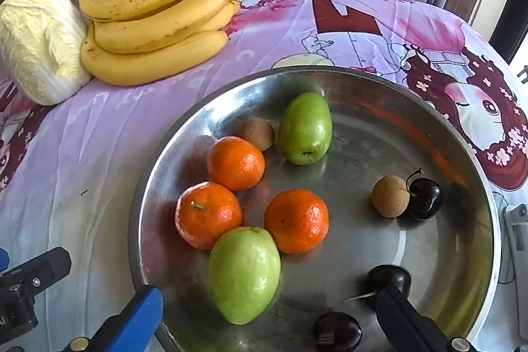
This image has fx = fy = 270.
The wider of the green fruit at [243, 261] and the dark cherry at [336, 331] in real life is the green fruit.
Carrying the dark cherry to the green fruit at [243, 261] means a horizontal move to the left in the frame.
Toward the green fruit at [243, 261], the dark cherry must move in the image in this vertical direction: up.
